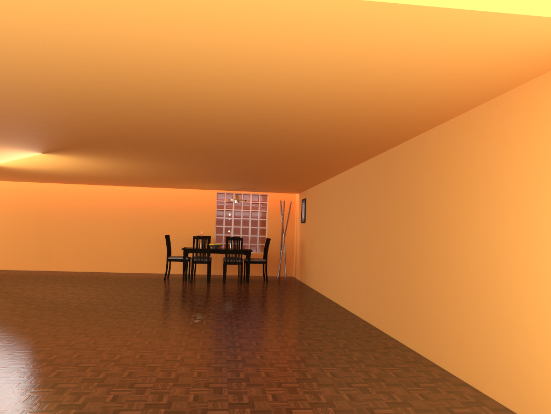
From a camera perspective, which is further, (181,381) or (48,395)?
(181,381)

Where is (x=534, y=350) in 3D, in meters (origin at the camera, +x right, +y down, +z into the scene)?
(1.27, 0.71, 2.35)

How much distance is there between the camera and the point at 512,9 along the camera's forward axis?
1.75 metres

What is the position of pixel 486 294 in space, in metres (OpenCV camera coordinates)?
(1.23, 0.51, 2.79)

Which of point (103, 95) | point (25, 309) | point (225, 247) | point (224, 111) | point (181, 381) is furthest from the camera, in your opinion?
point (225, 247)

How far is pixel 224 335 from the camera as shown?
13.5ft

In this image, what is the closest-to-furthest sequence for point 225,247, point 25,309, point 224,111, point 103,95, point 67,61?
1. point 67,61
2. point 103,95
3. point 224,111
4. point 25,309
5. point 225,247

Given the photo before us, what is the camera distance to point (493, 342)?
270 centimetres

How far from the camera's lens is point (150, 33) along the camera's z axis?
79.8 inches

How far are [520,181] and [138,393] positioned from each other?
233 cm

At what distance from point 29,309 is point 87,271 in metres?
4.70

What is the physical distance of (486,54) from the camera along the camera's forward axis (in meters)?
2.13

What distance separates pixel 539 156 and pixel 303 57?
49.8 inches

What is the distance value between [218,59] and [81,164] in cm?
464

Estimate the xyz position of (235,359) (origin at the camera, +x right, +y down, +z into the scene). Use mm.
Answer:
(-280, 1063, 3338)

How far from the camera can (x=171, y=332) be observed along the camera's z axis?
4.15m

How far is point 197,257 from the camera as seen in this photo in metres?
8.26

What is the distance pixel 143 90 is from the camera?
2.87m

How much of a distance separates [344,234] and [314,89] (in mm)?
3527

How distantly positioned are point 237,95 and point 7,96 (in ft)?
4.97

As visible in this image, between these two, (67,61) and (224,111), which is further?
(224,111)

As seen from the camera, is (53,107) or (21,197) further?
(21,197)

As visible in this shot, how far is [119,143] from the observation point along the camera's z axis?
468 centimetres
